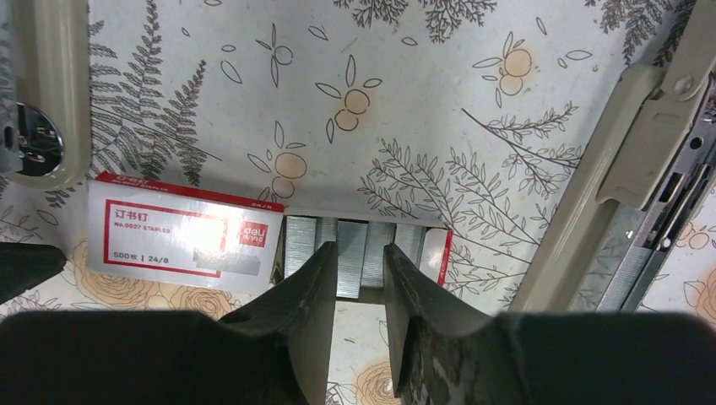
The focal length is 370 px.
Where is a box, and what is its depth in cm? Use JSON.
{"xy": [182, 235], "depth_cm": 14.3}
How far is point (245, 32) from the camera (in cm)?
13.0
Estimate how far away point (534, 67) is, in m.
0.133
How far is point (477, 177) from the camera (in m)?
0.149
